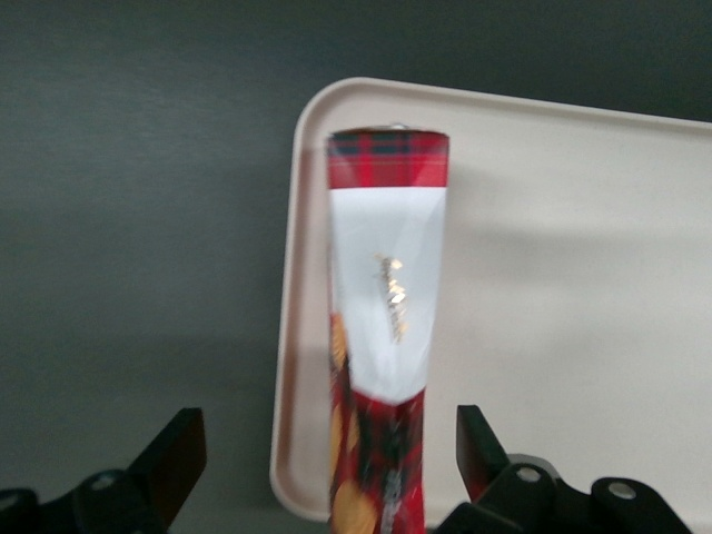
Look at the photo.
the red cookie box at (x=387, y=290)-to-surface at (x=56, y=438) depth gap:
12.5 centimetres
greater camera distance (the surface at (x=375, y=352), the surface at (x=607, y=279)):
the surface at (x=607, y=279)
straight-line distance the red cookie box at (x=387, y=290) to the cream tray at (x=556, y=278):
15.9 centimetres
the cream tray at (x=556, y=278) depth from viewpoint:
26.1 centimetres
the surface at (x=480, y=124) camera depth:
23.9 centimetres
the surface at (x=172, y=300) camera range:
25.4 centimetres
